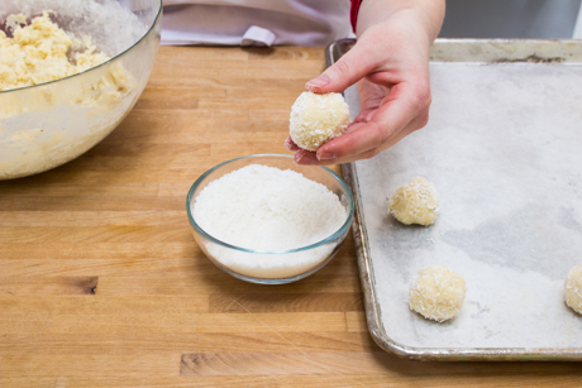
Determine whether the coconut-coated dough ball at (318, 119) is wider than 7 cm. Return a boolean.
false

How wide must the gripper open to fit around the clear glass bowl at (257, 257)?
around 10.9 cm

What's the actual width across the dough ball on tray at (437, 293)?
around 3.7 cm

